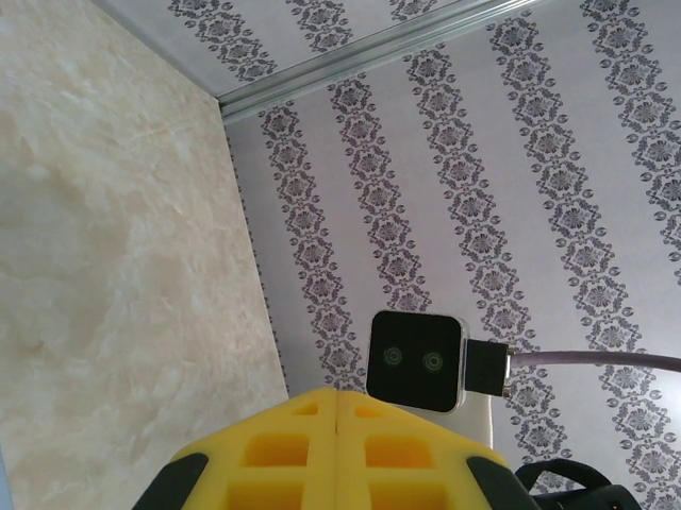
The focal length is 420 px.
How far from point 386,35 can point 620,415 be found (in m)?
0.672

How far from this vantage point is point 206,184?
0.567 meters

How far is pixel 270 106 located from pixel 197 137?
212mm

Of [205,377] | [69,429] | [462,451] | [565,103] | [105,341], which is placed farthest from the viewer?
[565,103]

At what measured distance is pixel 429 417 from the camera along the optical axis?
180mm

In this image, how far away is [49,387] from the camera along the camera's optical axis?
10.69 inches

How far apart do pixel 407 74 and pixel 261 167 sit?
0.962 feet

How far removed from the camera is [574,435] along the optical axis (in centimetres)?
59.5

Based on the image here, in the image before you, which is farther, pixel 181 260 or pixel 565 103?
pixel 565 103

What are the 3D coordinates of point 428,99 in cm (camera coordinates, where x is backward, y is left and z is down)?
(-67.8, -15.4, -25.9)

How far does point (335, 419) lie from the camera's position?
0.076 meters

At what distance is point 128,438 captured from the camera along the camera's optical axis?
321mm

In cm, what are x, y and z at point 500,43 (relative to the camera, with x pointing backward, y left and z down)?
(-65.4, -26.4, -34.1)

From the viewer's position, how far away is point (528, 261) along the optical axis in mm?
624

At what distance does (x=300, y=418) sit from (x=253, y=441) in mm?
10

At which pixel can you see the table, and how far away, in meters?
(108,267), 0.350 meters

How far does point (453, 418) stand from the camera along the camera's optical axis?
0.595 feet

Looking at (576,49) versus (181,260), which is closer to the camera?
(181,260)
